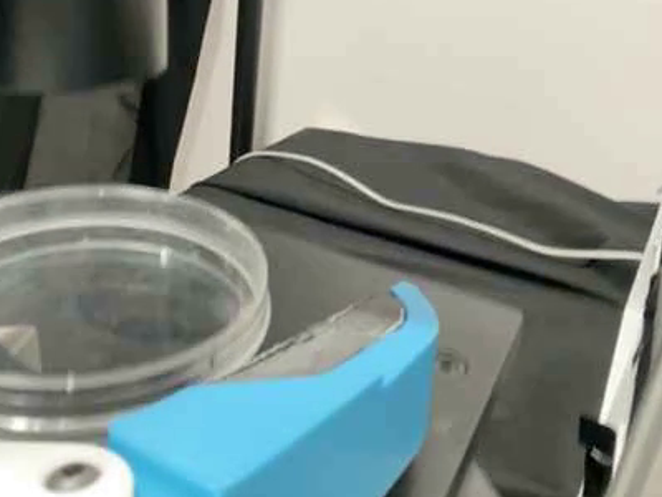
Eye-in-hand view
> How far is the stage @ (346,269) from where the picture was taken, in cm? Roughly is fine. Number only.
25
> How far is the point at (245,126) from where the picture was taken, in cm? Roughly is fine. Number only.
105
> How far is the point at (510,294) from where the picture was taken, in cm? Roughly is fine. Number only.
66
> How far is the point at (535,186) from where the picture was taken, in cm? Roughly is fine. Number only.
83
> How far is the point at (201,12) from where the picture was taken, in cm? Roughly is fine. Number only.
107
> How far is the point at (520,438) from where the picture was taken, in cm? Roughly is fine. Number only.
47
